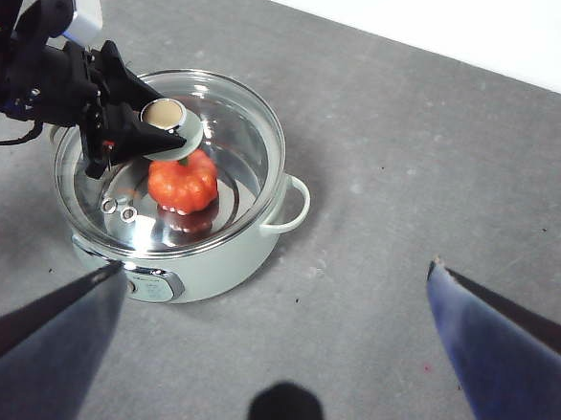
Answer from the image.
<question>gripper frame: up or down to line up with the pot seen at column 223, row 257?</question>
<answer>down</answer>
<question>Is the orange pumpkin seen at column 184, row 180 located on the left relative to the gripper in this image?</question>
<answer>Yes</answer>
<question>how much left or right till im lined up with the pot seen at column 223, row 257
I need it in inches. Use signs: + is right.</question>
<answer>-2</answer>
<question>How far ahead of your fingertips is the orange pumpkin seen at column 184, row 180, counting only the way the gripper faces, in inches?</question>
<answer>13</answer>
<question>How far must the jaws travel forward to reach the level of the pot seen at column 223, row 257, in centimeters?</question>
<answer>26</answer>
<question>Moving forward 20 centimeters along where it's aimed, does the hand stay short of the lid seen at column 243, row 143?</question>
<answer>Yes</answer>
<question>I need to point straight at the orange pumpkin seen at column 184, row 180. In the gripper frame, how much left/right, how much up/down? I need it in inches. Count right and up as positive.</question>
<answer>-4, -4</answer>
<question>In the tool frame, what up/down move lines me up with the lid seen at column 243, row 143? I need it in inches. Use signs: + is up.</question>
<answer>-3</answer>
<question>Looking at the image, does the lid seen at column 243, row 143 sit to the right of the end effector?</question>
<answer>No</answer>
